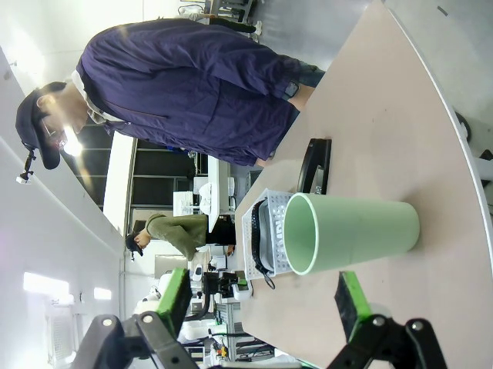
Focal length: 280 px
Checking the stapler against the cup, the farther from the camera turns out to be the stapler.
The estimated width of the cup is 7.0 centimetres.
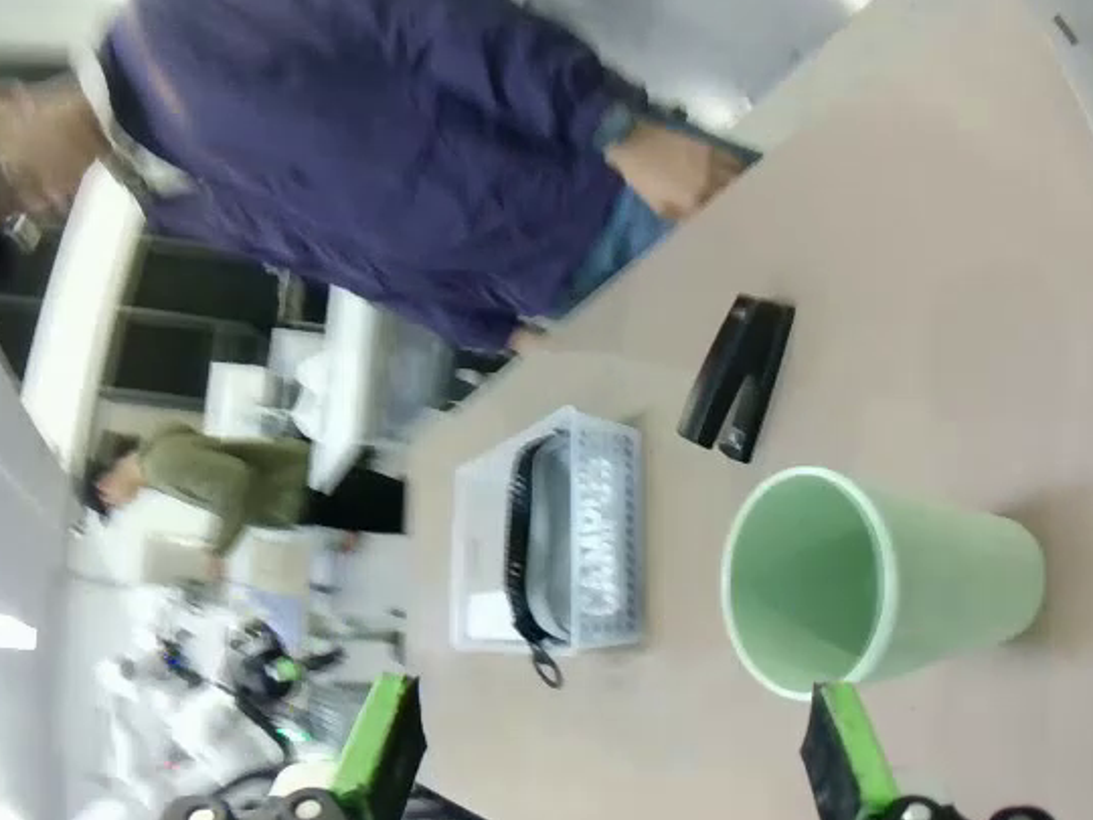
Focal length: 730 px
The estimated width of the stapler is 5.5 centimetres.
